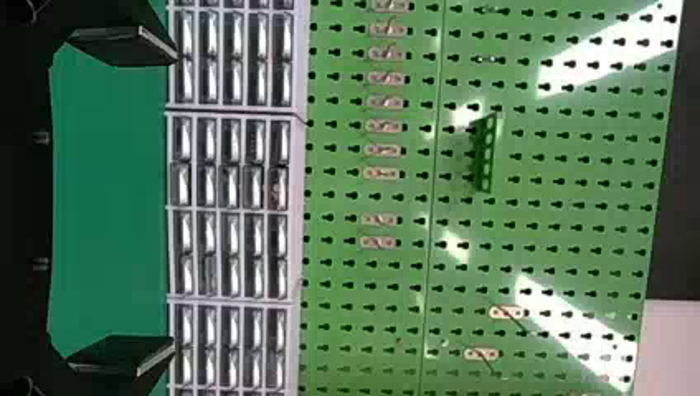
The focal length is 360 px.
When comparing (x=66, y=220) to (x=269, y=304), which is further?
(x=269, y=304)

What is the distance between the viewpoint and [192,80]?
0.601 meters

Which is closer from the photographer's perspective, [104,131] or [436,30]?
[104,131]

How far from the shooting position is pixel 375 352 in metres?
0.804

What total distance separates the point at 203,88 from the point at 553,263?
0.794 metres

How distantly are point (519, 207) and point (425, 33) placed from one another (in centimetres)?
42.1

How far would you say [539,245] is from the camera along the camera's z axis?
78.0 centimetres

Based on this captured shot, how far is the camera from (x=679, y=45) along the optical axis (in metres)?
0.802

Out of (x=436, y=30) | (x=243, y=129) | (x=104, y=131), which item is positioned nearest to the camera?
(x=104, y=131)

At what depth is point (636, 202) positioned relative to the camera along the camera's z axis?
0.770m

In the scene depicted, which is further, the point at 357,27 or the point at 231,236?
the point at 357,27

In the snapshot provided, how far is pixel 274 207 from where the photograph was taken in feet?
2.025

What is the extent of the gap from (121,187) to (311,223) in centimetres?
37.2

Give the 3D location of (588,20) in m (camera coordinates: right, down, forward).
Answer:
(0.494, -0.378, 0.735)

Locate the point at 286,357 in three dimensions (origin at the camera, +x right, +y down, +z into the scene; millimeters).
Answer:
(-118, 283, 644)

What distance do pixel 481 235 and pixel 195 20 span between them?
2.254 ft

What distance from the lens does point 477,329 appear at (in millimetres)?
799

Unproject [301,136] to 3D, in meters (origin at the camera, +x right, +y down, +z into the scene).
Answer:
(-0.099, -0.128, 0.700)

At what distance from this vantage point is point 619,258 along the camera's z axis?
2.565ft

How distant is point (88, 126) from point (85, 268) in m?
0.177

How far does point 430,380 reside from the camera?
811 mm

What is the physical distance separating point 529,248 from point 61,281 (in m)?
0.823

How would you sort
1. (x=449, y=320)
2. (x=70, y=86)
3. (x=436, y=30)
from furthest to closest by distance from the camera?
1. (x=449, y=320)
2. (x=436, y=30)
3. (x=70, y=86)
